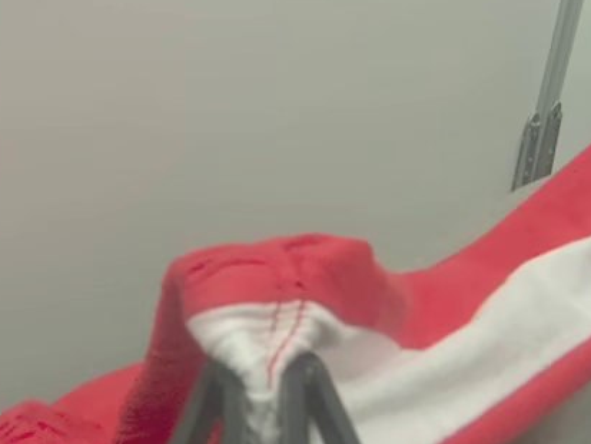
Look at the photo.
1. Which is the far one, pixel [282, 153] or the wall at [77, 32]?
Pixel [282, 153]
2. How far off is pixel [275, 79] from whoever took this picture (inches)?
Approximately 25.3in
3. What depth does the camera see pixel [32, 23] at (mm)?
Approximately 459mm
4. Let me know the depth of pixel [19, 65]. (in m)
Approximately 0.461m
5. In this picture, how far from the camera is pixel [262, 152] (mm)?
Approximately 663mm
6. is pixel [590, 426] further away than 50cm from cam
Nope
